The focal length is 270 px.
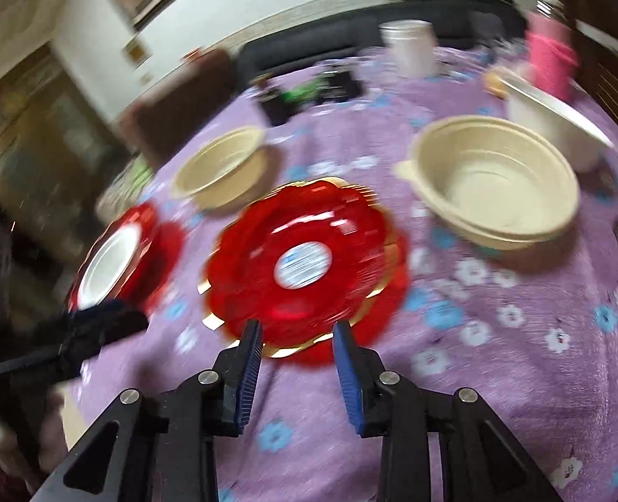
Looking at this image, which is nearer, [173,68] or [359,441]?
[359,441]

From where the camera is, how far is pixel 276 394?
0.17 m

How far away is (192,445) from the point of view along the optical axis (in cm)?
4.8

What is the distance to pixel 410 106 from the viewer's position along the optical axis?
305mm

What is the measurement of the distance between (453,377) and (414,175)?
0.14 metres

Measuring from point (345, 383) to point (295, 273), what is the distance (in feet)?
0.45

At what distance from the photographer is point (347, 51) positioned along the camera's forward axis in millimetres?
1133

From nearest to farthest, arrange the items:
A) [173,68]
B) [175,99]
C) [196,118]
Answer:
[175,99]
[196,118]
[173,68]

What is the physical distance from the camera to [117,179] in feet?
7.14

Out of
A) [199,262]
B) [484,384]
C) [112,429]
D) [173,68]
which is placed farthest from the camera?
[173,68]

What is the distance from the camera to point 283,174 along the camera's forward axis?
0.32 m

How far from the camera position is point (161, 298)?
0.861 ft

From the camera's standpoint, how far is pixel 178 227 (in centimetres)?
33.6

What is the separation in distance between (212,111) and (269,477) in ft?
5.94

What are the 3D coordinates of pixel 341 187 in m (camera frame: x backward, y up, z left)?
(-0.238, 0.058, -0.030)

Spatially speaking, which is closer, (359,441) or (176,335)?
(359,441)

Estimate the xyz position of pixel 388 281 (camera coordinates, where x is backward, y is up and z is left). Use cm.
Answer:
(-18.2, -2.1, -5.6)

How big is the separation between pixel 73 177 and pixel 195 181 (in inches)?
123.59

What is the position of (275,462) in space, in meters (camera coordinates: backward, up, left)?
(-0.136, -0.142, 0.020)

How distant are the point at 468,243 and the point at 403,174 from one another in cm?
10.0

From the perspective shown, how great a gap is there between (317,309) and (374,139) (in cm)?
22.0

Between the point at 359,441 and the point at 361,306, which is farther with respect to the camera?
the point at 361,306

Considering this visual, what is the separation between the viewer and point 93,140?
2213 mm
